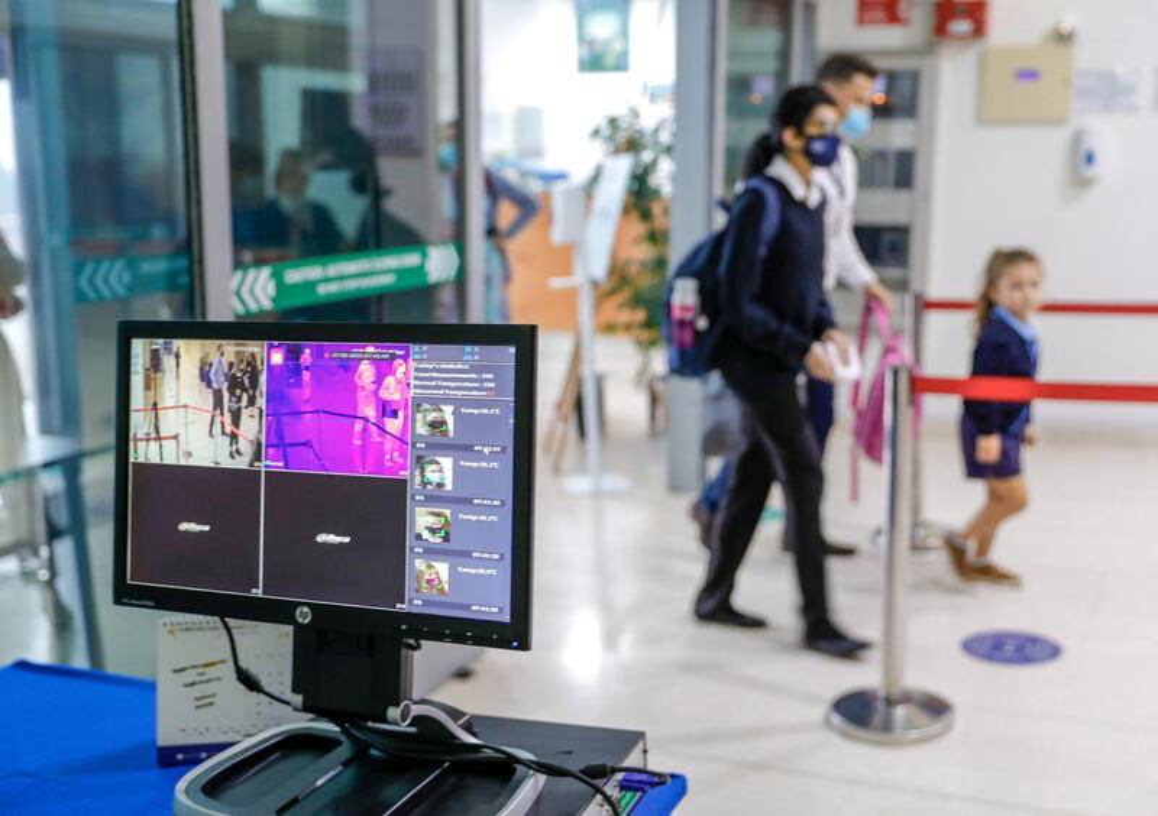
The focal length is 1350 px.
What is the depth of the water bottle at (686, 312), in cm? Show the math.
Edges: (684, 277), (684, 348)
True size ~ 20.6 cm
Apparent size = 348 - 277 = 71 px
Depth = focal length * true size / apparent size = 1350 * 20.6 / 71 = 391.7 cm
